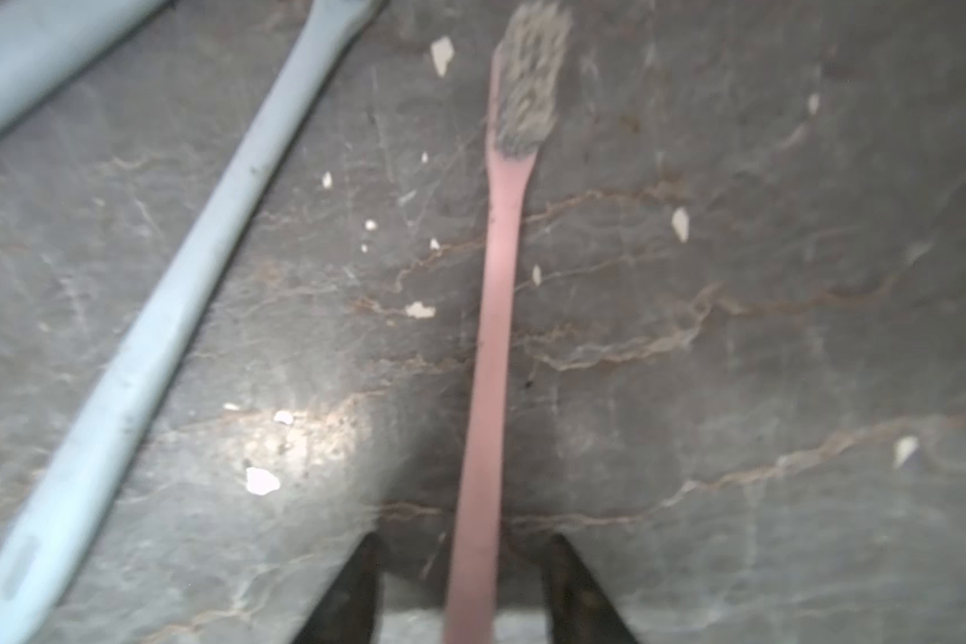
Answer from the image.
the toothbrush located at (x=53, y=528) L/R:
left
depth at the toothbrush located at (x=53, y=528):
90 mm
